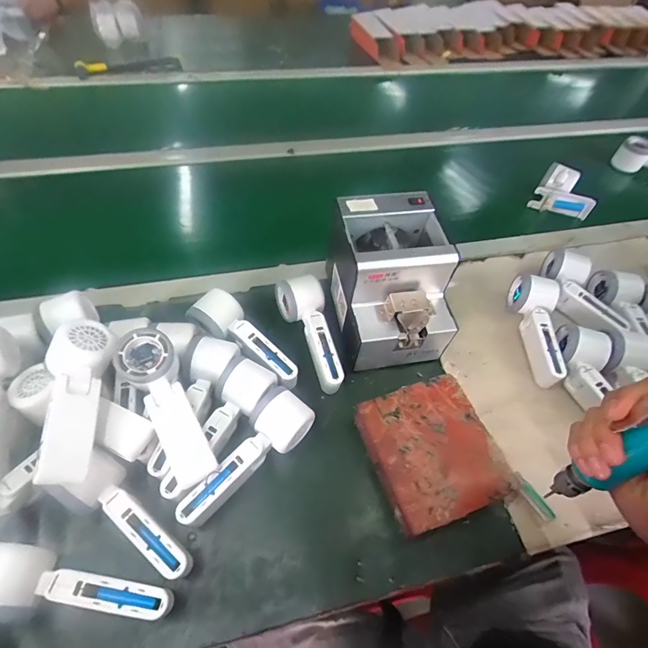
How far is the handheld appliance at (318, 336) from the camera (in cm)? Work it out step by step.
Endpoints: (296, 278), (326, 394)
Real size: about 15.7 cm
Apparent size = sqrt((326 - 296)^2 + (394 - 278)^2) = 120 px
Focal length: about 390 px
Depth = focal length * real size / apparent size = 390 * 15.7 / 120 = 51.0 cm
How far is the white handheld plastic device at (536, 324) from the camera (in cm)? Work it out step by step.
Endpoints: (531, 274), (540, 387)
Real size: about 16.1 cm
Apparent size = sqrt((540 - 531)^2 + (387 - 274)^2) = 113 px
Depth = focal length * real size / apparent size = 390 * 16.1 / 113 = 55.6 cm
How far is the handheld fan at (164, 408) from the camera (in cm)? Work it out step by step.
Endpoints: (127, 332), (207, 476)
Real size: about 17.5 cm
Apparent size = sqrt((207 - 127)^2 + (476 - 332)^2) = 165 px
Depth = focal length * real size / apparent size = 390 * 17.5 / 165 = 41.4 cm
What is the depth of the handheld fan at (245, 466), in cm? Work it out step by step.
Endpoints: (300, 400), (188, 526)
Real size: about 18.3 cm
Apparent size = sqrt((300 - 188)^2 + (526 - 400)^2) = 169 px
Depth = focal length * real size / apparent size = 390 * 18.3 / 169 = 42.2 cm
